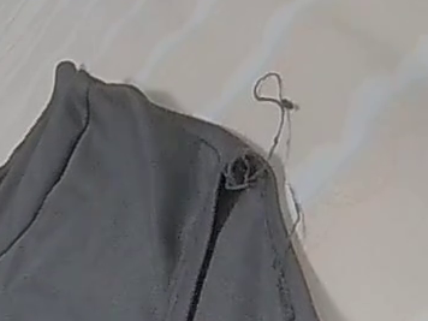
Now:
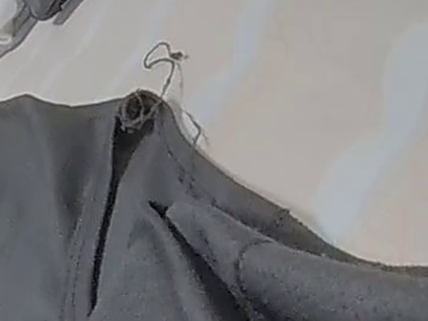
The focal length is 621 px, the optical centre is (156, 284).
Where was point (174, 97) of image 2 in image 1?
[280, 160]
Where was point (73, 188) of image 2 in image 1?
[174, 223]
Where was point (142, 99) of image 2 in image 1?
[249, 162]
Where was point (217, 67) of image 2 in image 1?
[325, 142]
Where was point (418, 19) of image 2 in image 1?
out of view
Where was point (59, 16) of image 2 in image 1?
out of view
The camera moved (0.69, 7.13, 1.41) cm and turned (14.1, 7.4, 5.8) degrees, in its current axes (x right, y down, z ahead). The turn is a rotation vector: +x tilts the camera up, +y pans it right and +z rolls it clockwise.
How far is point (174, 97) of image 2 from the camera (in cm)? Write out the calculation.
Match in image 1: (280, 160)
Lens distortion: small
Without the rotation = (280, 160) rotated by (-14.1, -7.4, -5.8) degrees = (191, 308)
Disparity in y = 308 - 97 = 211 px
Pixels from centre = 308 - 284 = 24 px
Depth = (focal length * move down - pixels from centre * move ahead) / disparity = (621 * 7.13 - 24 * 1.41) / 211 = (4427.73 - 33.84) / 211 = 4393.89 / 211 = 20.8 cm
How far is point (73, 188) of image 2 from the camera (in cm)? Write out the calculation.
Match in image 1: (174, 223)
Lens distortion: small
Without the rotation = (174, 223) rotated by (-14.1, -7.4, -5.8) degrees = (95, 379)
Disparity in y = 379 - 188 = 191 px
Pixels from centre = 379 - 284 = 95 px
Depth = (focal length * move down - pixels from centre * move ahead) / disparity = (621 * 7.13 - 95 * 1.41) / 191 = (4427.73 - 133.95) / 191 = 4293.78 / 191 = 22.5 cm
